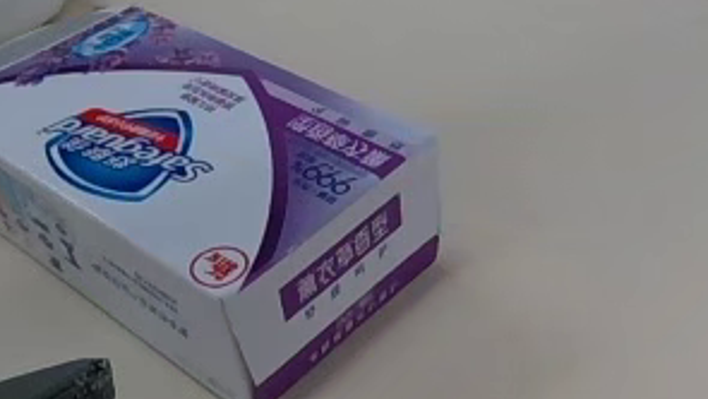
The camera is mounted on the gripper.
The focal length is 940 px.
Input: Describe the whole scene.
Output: A white and purple Safeguard box lies on a plain, pale surface, with its printed logo appearing upside down. The box has a blue and red shield logo, purple panels with Chinese text and a small red circular mark. Part of a dark object shows at the bottom left corner, and the right side of the surface is empty.
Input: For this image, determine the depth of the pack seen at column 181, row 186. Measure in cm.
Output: Roughly 18.0 cm.
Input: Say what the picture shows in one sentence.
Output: The picture shows a white and purple Safeguard box resting on a pale surface, with the tip of a dark object at the lower left edge.
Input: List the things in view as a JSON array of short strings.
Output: ["white and purple Safeguard box", "pale surface", "dark object at the bottom left edge"]
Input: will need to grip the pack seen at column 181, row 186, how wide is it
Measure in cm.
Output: Roughly 6.4 cm.
